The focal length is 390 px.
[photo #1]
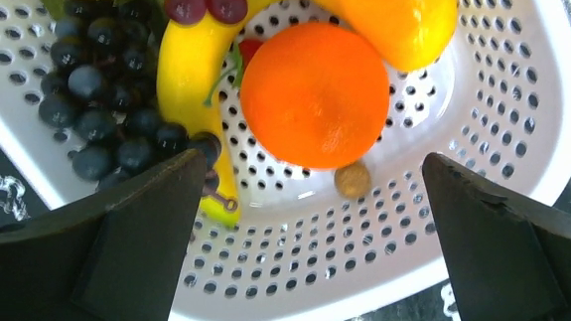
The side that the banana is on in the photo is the left.
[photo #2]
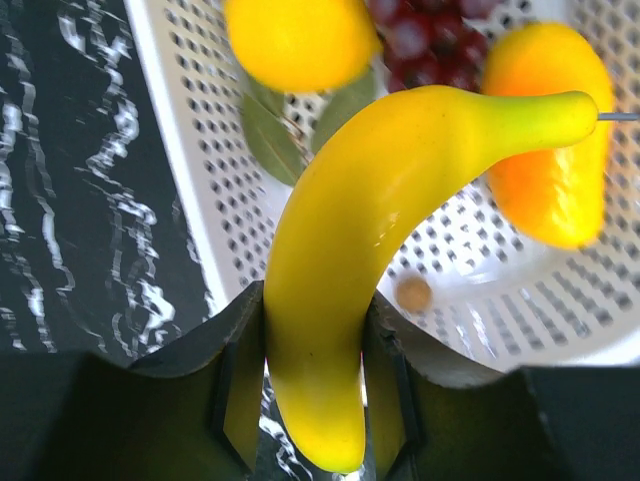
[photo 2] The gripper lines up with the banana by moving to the right.
